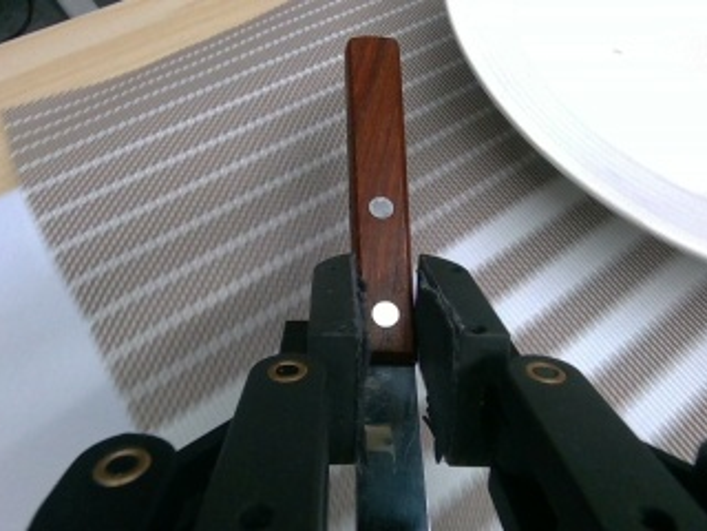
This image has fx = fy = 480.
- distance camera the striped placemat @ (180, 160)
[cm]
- 16.2 cm
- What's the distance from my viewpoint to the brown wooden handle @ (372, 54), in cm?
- 12.1 cm
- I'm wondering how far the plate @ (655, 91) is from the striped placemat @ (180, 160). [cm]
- 18.3 cm
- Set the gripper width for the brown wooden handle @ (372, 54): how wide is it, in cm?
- 1.2 cm
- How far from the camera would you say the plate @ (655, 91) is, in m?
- 0.187 m
